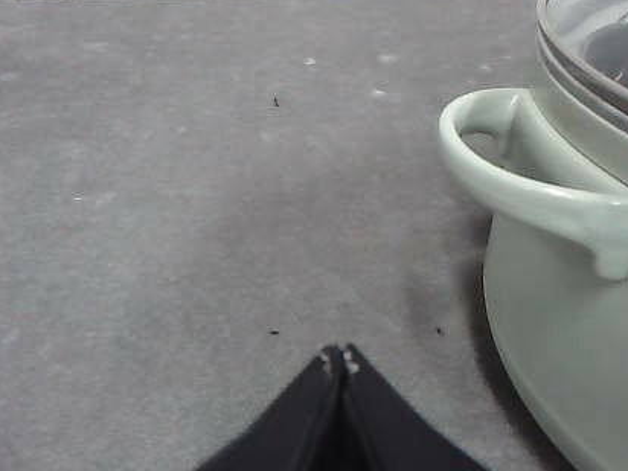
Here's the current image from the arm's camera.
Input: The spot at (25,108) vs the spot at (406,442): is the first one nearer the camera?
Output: No
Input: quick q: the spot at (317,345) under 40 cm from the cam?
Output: Yes
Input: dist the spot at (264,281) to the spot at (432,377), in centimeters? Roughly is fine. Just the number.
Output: 10
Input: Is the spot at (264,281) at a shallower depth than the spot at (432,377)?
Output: No
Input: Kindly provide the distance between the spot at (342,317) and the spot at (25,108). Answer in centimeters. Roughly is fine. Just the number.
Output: 32
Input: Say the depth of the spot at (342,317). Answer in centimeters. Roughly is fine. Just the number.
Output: 32
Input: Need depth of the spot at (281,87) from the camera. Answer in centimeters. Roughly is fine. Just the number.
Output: 53
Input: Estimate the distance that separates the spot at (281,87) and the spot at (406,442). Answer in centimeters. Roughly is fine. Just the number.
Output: 47
